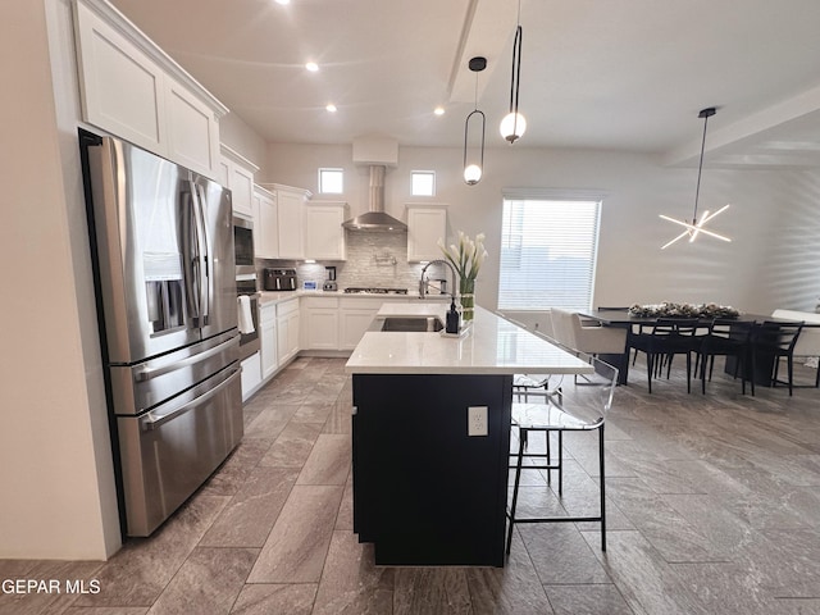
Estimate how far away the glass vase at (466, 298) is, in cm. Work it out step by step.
Endpoints: (467, 278), (465, 323)
True size ≈ 30.0 cm
Size in the image = √((467 − 465)² + (323 − 278)²) = 45 px
Focal length ≈ 330 px
Distance = focal length × true size ÷ size in the image = 330 × 30.0 ÷ 45 = 220.0 cm
